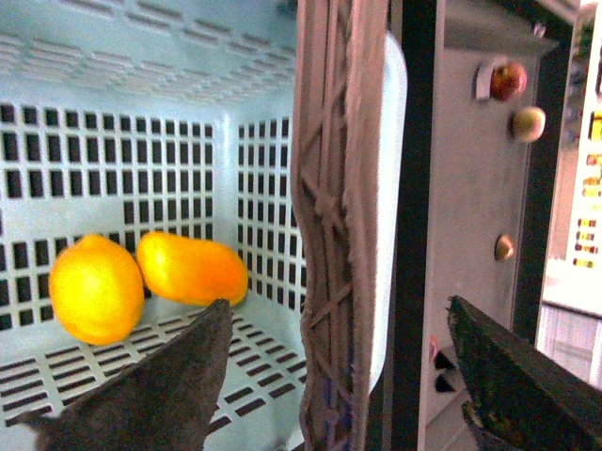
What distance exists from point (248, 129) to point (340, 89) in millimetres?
298

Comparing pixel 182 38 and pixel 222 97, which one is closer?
pixel 182 38

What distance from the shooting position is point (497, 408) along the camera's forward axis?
0.079 m

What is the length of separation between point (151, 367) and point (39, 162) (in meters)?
0.284

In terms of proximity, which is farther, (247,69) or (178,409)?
(247,69)

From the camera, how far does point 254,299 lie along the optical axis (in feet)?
1.297

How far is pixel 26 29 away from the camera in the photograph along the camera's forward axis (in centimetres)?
20.0

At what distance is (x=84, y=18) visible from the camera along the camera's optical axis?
19.4cm

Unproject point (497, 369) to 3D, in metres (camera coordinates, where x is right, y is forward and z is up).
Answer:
(0.041, 0.079, -0.029)

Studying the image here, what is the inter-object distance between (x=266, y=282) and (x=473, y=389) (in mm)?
306

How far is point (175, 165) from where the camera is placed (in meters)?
0.357

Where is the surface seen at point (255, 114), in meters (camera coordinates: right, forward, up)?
(-0.043, 0.356, 0.111)

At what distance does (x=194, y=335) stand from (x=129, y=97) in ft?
0.982

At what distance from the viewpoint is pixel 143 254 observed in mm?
319

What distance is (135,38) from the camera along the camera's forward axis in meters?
0.218

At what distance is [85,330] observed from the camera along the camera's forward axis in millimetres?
285

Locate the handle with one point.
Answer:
(339, 236)

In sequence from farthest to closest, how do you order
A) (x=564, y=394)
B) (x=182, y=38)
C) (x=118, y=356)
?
(x=118, y=356)
(x=182, y=38)
(x=564, y=394)
